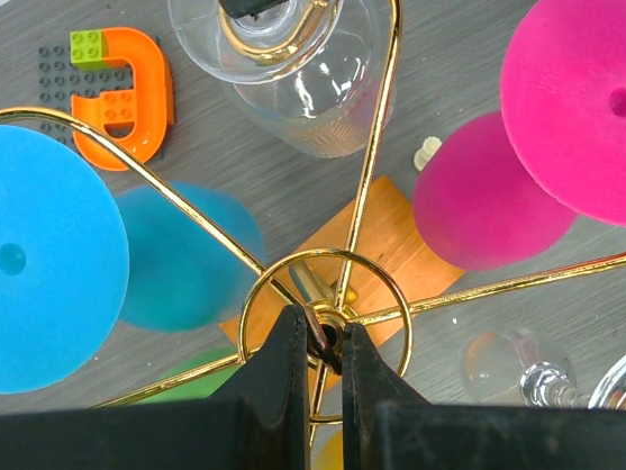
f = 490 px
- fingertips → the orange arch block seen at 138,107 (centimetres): 41.8
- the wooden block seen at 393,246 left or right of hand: right
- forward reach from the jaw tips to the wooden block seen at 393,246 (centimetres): 22.9
